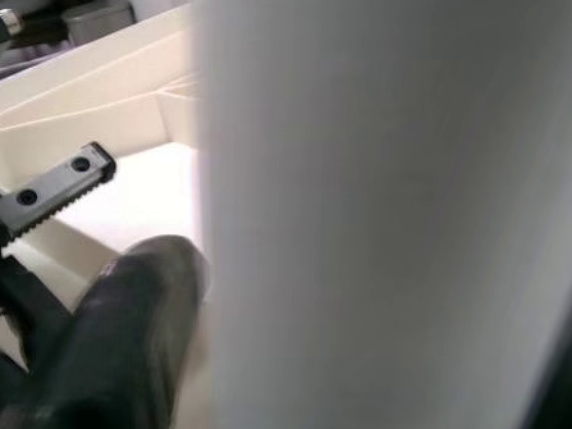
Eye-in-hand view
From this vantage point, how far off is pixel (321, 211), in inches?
2.4 in.
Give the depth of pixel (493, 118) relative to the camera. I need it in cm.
Roughly 5.5 cm from the viewpoint.
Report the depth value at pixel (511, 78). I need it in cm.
5.3 cm.
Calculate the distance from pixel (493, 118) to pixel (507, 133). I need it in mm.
About 3 mm.
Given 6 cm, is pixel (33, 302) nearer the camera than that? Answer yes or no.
No.
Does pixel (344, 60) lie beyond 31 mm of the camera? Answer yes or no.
Yes.
